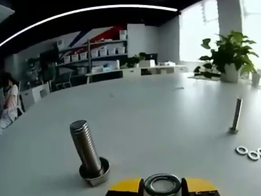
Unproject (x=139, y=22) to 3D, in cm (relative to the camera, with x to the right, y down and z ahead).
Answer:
(19.9, -314.7, 498.6)

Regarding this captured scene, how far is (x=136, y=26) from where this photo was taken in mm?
5018

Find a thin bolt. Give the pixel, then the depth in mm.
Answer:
(236, 116), 158 mm

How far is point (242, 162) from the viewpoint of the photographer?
0.103m

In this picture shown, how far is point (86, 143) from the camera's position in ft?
0.364

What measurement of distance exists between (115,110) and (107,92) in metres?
0.242

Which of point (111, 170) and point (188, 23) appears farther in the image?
point (188, 23)

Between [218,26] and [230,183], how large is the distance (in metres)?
3.057

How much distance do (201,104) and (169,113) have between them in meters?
0.105

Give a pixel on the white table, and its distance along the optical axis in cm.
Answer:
(157, 116), 26.4 cm

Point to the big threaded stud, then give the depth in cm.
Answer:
(88,152), 11.3 cm

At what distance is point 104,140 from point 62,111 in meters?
0.250

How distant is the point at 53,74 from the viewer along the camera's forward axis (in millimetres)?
3567

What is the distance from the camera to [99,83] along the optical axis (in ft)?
2.922

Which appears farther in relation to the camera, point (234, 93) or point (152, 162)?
point (234, 93)

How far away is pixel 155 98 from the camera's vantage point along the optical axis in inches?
15.75

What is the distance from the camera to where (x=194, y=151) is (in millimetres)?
145

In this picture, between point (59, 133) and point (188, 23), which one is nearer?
point (59, 133)

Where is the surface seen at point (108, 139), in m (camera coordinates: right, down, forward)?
(-0.036, 0.063, 0.202)

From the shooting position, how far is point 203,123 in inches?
8.38

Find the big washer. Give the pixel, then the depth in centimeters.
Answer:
[162, 186], 10.3 centimeters
